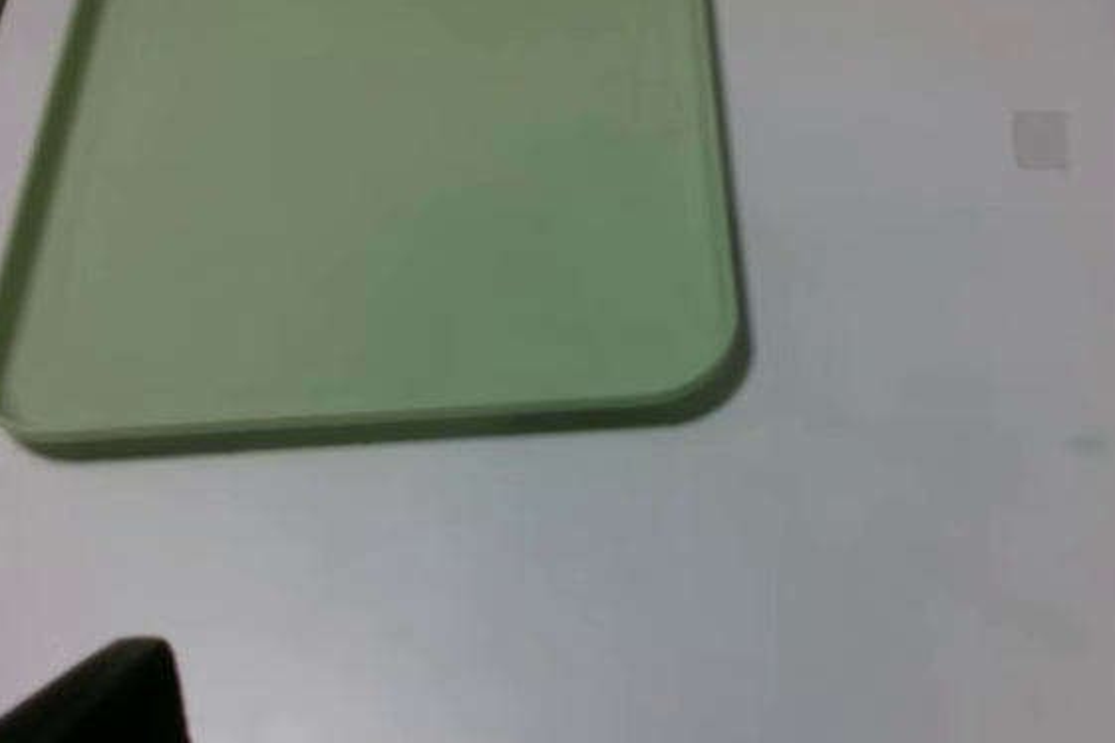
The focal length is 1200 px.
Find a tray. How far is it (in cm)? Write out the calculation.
Location: (370, 185)
Edge pixels: (24, 193), (726, 193)
Size in the image = 726 - 24 = 702 px
Actual size ≈ 27.7 cm
Distance = focal length · actual size / size in the image = 1200 · 27.7 / 702 = 47.4 cm
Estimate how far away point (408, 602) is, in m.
0.383
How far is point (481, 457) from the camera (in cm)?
41.4
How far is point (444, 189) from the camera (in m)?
0.472
